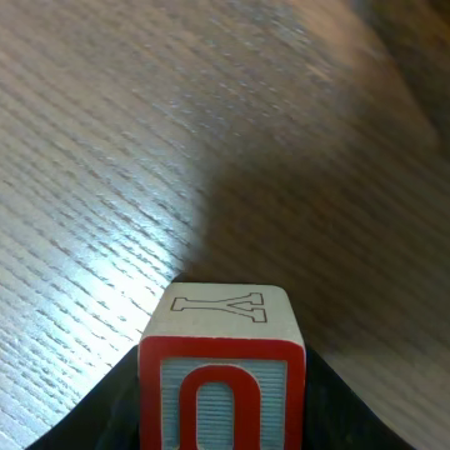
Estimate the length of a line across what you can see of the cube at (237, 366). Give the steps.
Real size: about 2.9 cm
Edges: (139, 366), (304, 366)
Size in pixels = 304 - 139 = 165 px
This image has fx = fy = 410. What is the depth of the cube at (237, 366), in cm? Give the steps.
Distance = focal length * real size / size in pixels = 410 * 2.9 / 165 = 7.2 cm
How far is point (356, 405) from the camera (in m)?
0.068
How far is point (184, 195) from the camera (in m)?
0.100
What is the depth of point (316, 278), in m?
0.100
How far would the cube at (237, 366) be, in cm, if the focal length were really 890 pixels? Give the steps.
Distance = focal length * real size / size in pixels = 890 * 2.9 / 165 = 15.6 cm
